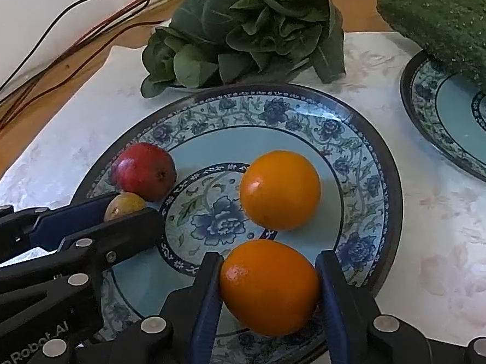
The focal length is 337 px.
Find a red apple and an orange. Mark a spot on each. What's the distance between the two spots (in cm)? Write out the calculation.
Red apple: at (142, 171), depth ~ 16.2 cm
Orange: at (280, 188), depth ~ 13.3 cm
Offset in the image plane ~ 6.9 cm
Depth offset = 16.2 - 13.3 = 2.9 cm
Straight-line distance = sqrt(offset in the image plane**2 + depth offset**2) = sqrt(6.9**2 + 2.9**2) = 7.5 cm
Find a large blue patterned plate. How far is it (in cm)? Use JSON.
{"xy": [358, 147], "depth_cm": 16.2}
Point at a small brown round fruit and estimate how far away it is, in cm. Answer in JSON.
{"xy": [124, 206], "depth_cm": 15.2}
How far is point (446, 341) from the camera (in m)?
0.105
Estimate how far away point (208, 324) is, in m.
0.089
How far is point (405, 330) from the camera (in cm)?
7.4
